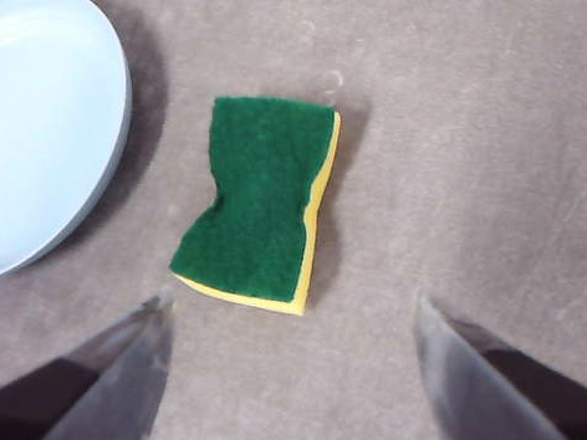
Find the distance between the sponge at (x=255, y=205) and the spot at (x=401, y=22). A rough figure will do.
5 in
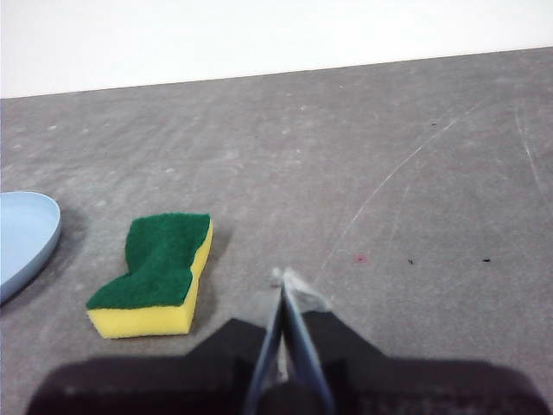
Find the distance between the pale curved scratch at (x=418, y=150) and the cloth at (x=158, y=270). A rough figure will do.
12 in
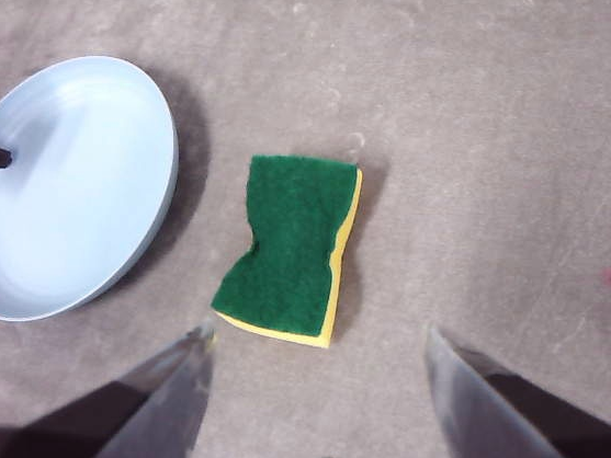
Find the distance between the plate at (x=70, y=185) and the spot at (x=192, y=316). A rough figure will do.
6 in
